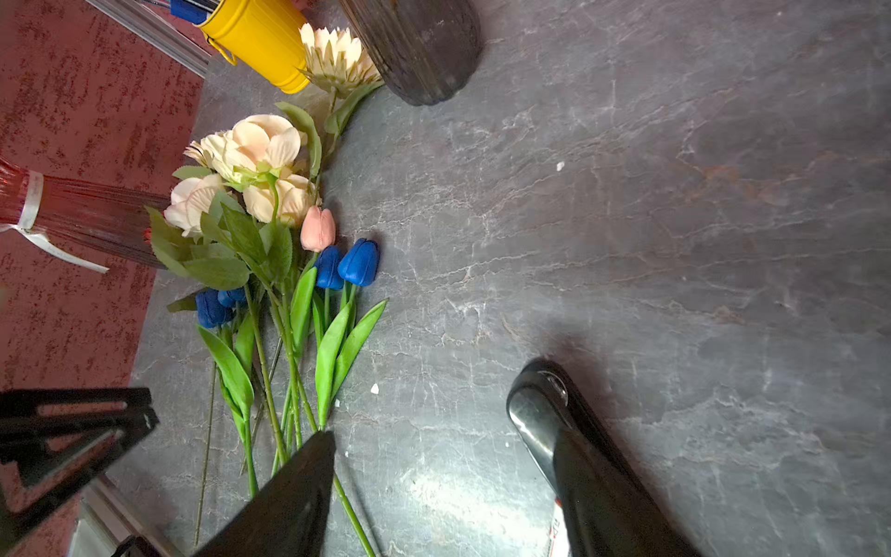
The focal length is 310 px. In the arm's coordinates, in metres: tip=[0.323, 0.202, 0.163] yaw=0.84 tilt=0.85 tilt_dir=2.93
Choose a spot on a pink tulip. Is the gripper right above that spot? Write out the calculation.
Pink tulip: pixel (317, 233)
Spot straight below the gripper: (521, 409)
Error right in the image ~ -0.213 m
Error up in the image ~ 0.141 m
Image right, in the arm's axes = (cos(yaw), sin(yaw)) = (cos(0.84), sin(0.84)) = (0.667, 0.745)
Image up, in the arm's axes = (-sin(yaw), cos(yaw)) = (-0.745, 0.667)
Move = error right * image right + error up * image up = -0.213 * (0.667, 0.745) + 0.141 * (-0.745, 0.667) = (-0.247, -0.065) m
Target = tip + move = (0.323, 0.202) + (-0.247, -0.065) = (0.076, 0.137) m
Distance to move = sqrt((-0.247)**2 + (-0.065)**2) = 0.255 m
Lined up (within 0.02 m)? 0.255 >= 0.02, so no
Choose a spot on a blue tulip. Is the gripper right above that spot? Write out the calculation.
Blue tulip: pixel (357, 268)
Spot straight below the gripper: (521, 409)
Error right in the image ~ -0.155 m
Error up in the image ~ 0.100 m
Image right, in the arm's axes = (cos(yaw), sin(yaw)) = (cos(0.84), sin(0.84)) = (0.667, 0.745)
Image up, in the arm's axes = (-sin(yaw), cos(yaw)) = (-0.745, 0.667)
Move = error right * image right + error up * image up = -0.155 * (0.667, 0.745) + 0.100 * (-0.745, 0.667) = (-0.178, -0.049) m
Target = tip + move = (0.323, 0.202) + (-0.178, -0.049) = (0.145, 0.153) m
Distance to move = sqrt((-0.178)**2 + (-0.049)**2) = 0.185 m
Lined up (within 0.02 m)? 0.185 >= 0.02, so no
